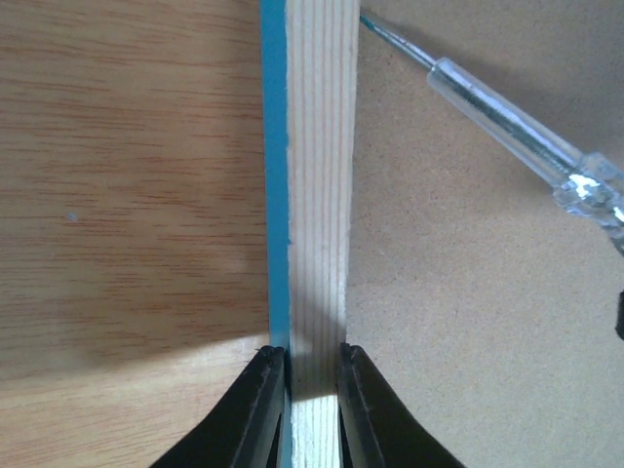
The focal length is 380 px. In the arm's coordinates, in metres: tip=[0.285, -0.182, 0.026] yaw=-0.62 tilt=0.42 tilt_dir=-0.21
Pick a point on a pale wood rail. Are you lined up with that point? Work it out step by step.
Pale wood rail: at (321, 195)
Spot straight below the gripper: (311, 366)
Offset right in the image ≈ -0.001 m
Offset up in the image ≈ 0.045 m
Image right, in the arm's axes = (cos(yaw), sin(yaw)) = (cos(-0.62), sin(-0.62)) = (0.814, -0.581)
Image up, in the arm's axes = (-sin(yaw), cos(yaw)) = (0.581, 0.814)
Move = offset right · image right + offset up · image up = -0.001 · (0.814, -0.581) + 0.045 · (0.581, 0.814) = (0.025, 0.037) m
Target = tip + move = (0.285, -0.182) + (0.025, 0.037) = (0.310, -0.145) m
Distance to move = √(0.025² + 0.037²) = 0.045 m
Lined up (within 0.02 m)? 0.045 ≥ 0.02, so no
